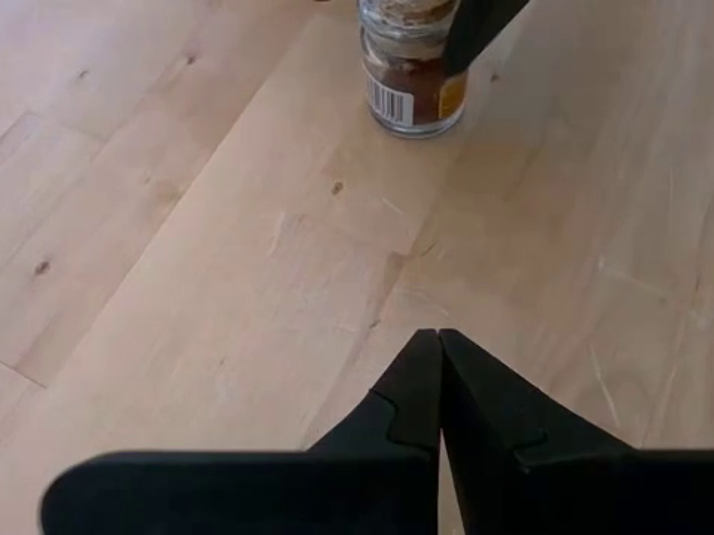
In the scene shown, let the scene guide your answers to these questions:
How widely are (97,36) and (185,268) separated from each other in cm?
13.7

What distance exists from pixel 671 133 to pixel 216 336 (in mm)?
191

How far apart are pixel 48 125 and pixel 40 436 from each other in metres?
0.134

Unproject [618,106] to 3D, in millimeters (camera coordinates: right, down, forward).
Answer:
(107, -66, 190)

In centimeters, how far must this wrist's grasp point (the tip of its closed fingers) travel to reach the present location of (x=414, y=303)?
6.0

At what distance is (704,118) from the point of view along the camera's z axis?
0.184 meters

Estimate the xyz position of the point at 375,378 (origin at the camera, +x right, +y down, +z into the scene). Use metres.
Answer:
(0.006, 0.037, 0.160)

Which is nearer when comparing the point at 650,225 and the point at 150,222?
the point at 650,225

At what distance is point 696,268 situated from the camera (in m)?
0.161

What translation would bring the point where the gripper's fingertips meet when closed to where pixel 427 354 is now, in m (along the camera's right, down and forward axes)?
(-0.004, -0.004, -0.021)

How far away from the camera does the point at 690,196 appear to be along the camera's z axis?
0.172 meters

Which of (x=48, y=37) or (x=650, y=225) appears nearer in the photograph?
(x=650, y=225)

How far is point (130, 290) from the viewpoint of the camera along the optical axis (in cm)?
18.3

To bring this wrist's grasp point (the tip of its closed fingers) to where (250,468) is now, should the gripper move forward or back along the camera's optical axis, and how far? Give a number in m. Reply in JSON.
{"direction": "back", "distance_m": 0.075}

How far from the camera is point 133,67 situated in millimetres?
227

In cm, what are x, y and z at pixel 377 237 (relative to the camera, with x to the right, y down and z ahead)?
(0.8, -1.1, 18.0)

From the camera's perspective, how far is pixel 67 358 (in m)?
0.175

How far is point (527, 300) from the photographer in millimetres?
164

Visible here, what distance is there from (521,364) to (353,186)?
0.091m

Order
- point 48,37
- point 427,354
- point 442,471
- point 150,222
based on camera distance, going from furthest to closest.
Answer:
1. point 48,37
2. point 150,222
3. point 442,471
4. point 427,354

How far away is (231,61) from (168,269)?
102 mm

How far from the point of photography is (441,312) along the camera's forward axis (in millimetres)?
166

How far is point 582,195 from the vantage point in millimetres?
177

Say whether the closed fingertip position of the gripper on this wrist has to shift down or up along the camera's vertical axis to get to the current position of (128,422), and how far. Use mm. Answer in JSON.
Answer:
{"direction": "down", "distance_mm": 32}

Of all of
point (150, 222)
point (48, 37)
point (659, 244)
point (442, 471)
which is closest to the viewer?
point (442, 471)

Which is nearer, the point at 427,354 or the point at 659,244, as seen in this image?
the point at 427,354

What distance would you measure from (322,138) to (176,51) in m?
0.089
